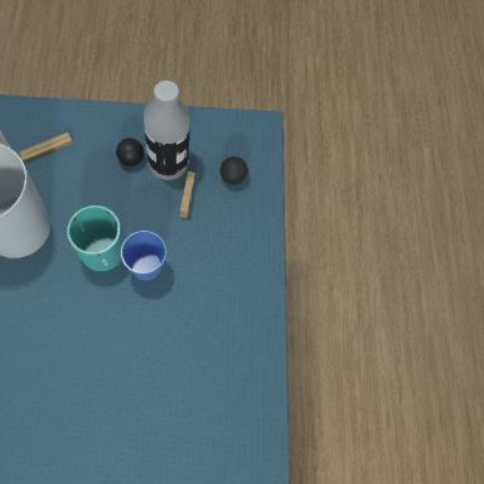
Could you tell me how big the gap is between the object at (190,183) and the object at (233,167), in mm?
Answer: About 38 millimeters
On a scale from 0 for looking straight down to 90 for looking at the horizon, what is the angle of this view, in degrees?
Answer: About 21 degrees
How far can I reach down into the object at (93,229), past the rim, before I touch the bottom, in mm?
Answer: About 78 millimeters
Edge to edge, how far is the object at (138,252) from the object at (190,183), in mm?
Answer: About 66 millimeters
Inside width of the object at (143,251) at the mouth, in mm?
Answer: About 57 millimeters
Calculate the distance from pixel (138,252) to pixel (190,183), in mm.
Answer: About 130 millimeters
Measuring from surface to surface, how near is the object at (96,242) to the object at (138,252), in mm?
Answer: About 5 millimeters
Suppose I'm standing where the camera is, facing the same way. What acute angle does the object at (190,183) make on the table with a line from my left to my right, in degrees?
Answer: About 82 degrees
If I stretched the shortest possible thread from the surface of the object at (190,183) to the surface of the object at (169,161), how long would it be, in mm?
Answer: About 10 millimeters
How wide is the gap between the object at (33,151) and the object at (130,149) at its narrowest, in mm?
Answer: About 75 millimeters
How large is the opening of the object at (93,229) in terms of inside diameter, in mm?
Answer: About 63 millimeters
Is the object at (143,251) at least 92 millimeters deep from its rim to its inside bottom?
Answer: Nope
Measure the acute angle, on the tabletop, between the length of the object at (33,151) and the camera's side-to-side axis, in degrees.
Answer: About 29 degrees
